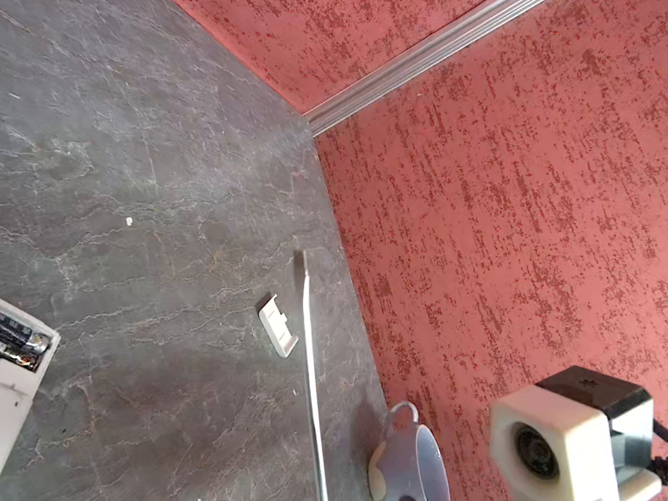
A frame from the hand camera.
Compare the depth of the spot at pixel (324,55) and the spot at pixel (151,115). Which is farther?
I'd go with the spot at pixel (324,55).

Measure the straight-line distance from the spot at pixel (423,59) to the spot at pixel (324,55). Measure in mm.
It comes to 180 mm.

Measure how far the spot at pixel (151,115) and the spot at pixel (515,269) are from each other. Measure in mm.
I'd say 562 mm.

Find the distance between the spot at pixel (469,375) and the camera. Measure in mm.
The camera is 670 mm from the spot at pixel (469,375).

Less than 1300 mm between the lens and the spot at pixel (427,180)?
yes

